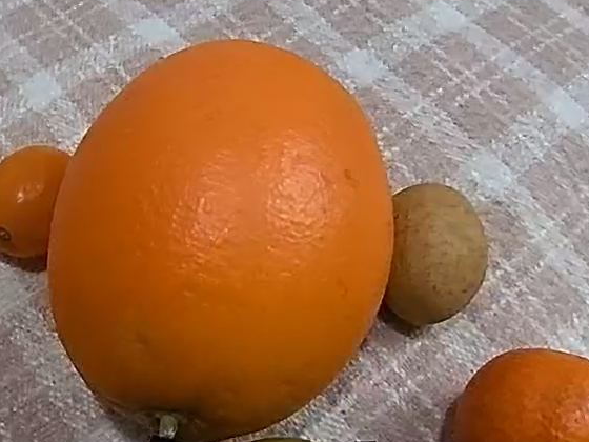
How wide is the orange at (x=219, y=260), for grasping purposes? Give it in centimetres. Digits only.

5.8

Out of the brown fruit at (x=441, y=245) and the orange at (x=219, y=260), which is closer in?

orange

